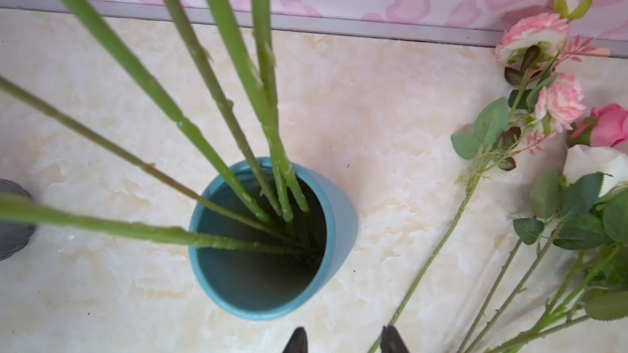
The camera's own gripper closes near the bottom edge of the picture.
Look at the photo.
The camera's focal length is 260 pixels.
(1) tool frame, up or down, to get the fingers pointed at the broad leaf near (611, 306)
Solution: down
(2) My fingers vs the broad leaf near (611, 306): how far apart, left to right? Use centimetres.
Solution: 26.6 cm right
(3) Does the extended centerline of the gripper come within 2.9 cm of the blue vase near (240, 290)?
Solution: no
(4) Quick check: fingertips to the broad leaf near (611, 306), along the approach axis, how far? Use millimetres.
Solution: 118 mm
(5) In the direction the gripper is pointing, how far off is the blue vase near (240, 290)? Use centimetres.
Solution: 3.7 cm
